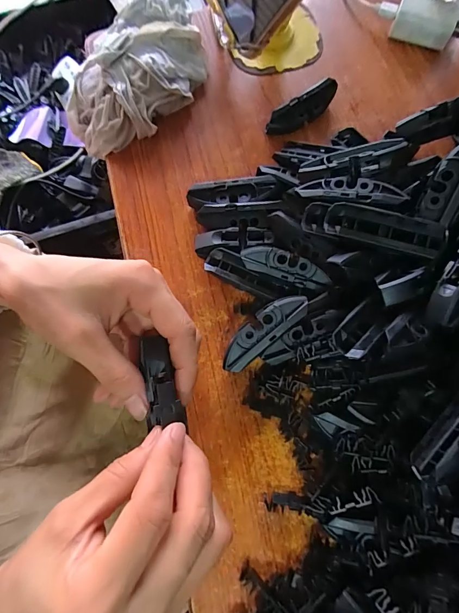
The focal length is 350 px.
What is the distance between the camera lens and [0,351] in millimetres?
421

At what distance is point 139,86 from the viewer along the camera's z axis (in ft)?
0.960

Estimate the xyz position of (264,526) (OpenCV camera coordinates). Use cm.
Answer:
(2.3, 14.2, 22.5)

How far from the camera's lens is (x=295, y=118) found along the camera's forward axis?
30.1 centimetres

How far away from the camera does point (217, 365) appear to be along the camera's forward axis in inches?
10.00

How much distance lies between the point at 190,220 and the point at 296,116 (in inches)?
5.14

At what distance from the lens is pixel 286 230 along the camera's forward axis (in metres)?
0.253

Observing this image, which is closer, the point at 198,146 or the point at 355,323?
the point at 355,323

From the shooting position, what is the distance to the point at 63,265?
190 millimetres

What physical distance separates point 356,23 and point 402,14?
41 millimetres

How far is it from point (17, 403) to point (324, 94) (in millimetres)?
467

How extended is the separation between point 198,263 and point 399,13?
307mm

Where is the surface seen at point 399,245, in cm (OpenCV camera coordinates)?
(10.6, -3.8, 21.6)

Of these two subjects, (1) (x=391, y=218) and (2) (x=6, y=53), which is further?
(2) (x=6, y=53)

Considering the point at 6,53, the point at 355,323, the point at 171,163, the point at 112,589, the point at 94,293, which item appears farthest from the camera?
the point at 6,53

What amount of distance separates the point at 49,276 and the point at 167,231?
12.0 cm

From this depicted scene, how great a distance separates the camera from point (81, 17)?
0.776 metres

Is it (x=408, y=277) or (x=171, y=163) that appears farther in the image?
(x=171, y=163)

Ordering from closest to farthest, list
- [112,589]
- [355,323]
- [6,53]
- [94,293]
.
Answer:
[112,589], [94,293], [355,323], [6,53]

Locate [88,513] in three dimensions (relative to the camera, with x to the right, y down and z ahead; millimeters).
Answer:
(-62, 91, 153)

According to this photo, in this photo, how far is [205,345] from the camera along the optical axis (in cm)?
25.8

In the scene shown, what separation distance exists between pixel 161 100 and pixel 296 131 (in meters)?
0.120

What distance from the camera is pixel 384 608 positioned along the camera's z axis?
184 mm
